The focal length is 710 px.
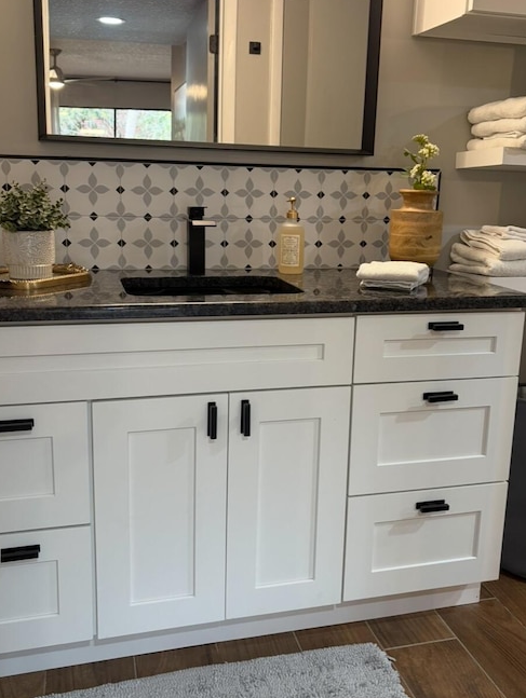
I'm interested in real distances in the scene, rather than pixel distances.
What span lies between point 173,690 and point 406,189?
5.08 ft

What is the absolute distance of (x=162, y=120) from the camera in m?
2.07

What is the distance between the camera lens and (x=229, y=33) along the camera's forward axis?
2.06 meters

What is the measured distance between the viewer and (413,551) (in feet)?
6.48

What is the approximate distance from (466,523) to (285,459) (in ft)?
1.95

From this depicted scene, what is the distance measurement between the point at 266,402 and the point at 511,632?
97cm

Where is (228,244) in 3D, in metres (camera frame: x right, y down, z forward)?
(-0.11, -0.33, 2.23)

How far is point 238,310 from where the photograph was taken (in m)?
1.65

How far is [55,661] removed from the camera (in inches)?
70.9

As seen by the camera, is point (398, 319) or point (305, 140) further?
point (305, 140)

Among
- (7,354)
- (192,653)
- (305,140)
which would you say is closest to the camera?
(7,354)

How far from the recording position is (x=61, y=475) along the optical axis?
165 centimetres

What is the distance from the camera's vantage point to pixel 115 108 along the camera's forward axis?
79.9 inches

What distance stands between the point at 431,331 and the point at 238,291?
63cm

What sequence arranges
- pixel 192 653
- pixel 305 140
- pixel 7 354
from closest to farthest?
pixel 7 354 < pixel 192 653 < pixel 305 140

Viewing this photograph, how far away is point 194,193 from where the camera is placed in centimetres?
217

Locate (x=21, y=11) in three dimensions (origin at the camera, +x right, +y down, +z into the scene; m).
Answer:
(-0.67, -0.94, 1.95)

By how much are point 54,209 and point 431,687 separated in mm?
1525

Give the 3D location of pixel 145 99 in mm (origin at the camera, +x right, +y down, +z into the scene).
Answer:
(-340, -722, 2035)

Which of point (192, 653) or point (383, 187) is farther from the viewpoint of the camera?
point (383, 187)

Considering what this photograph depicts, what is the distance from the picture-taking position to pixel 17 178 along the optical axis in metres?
2.04

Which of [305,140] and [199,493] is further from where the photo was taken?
[305,140]

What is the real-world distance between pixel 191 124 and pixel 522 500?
151 cm
